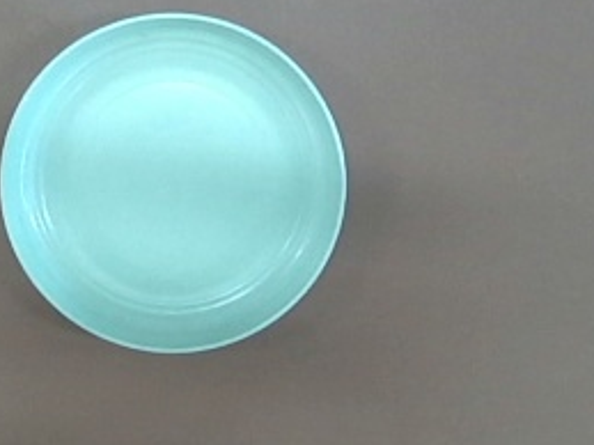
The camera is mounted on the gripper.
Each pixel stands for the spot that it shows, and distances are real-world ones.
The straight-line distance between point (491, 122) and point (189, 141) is 0.180 m.
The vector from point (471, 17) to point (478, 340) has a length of 0.199 m.
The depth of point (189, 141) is 0.519 m.
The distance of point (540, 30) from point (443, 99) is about 0.066 m.
